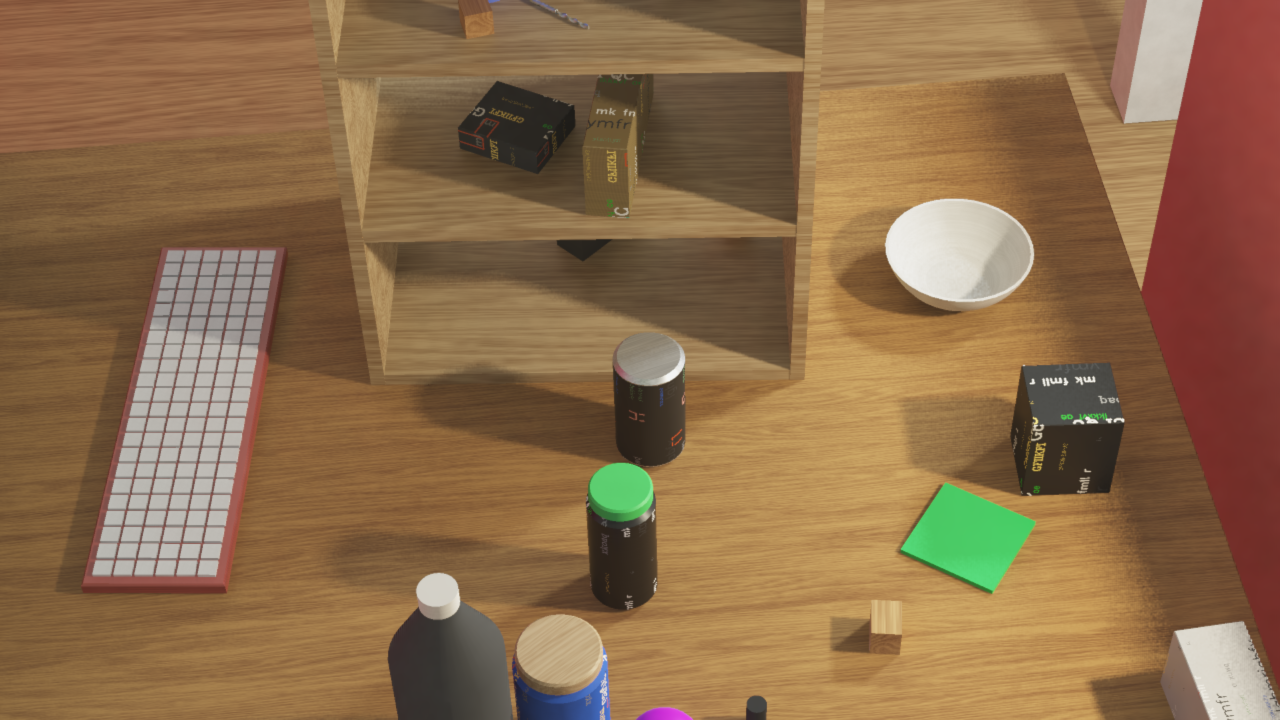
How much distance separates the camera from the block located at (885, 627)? 1.9 meters
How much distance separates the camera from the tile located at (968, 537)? 2.0 meters
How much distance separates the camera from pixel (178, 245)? 2.3 meters
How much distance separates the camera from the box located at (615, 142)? 1.9 meters
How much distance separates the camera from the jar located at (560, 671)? 1.7 meters
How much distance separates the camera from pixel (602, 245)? 2.2 meters
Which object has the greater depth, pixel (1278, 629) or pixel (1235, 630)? pixel (1278, 629)
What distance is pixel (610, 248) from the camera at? 2.2 meters
